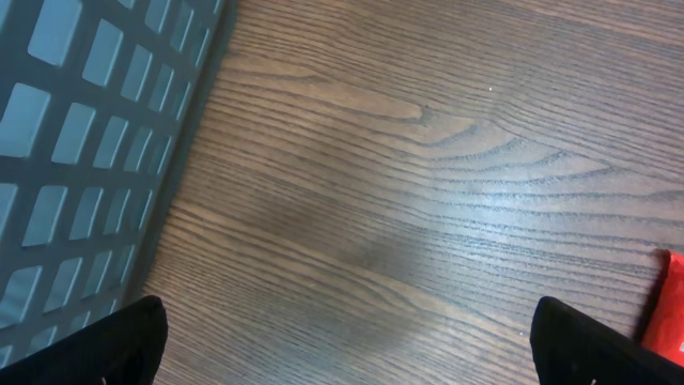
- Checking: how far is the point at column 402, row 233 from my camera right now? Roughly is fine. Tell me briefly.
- Estimated at 10 in.
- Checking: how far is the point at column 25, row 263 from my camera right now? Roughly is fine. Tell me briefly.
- Estimated at 5 in.
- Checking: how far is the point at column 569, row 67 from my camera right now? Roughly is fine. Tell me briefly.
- Estimated at 10 in.
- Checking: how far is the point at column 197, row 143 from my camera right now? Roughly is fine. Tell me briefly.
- Estimated at 10 in.
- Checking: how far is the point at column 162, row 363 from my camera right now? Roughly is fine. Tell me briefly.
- Estimated at 10 in.
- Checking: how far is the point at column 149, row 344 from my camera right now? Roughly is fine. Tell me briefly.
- Estimated at 3 in.
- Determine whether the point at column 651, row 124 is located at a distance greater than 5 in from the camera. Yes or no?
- Yes
